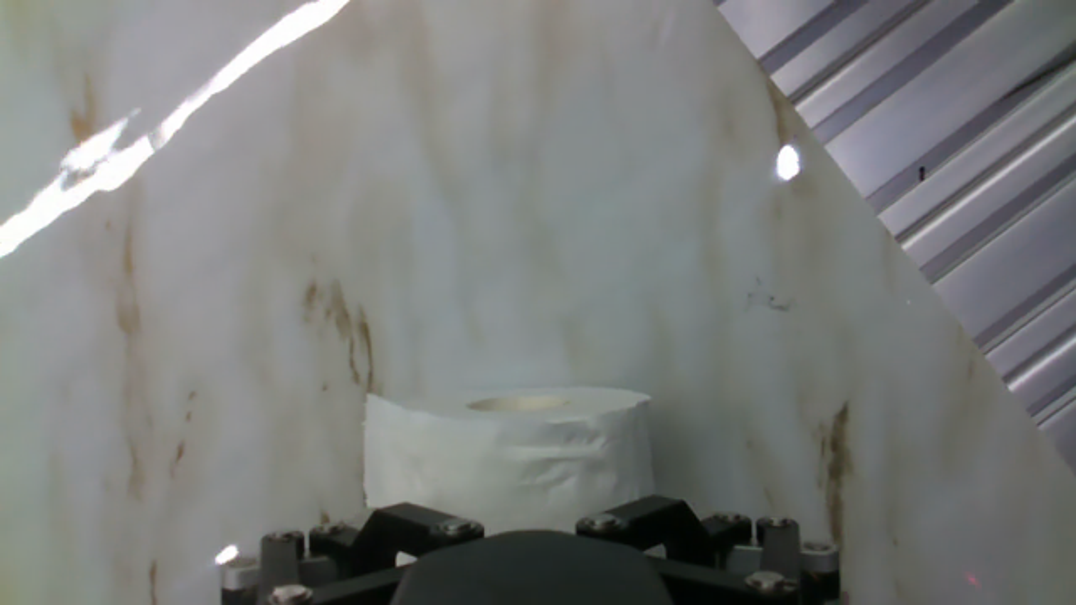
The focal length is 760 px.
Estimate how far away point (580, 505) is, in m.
0.252
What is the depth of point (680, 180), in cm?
34.8
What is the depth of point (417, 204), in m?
0.352
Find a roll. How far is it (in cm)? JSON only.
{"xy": [516, 459], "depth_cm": 24.6}
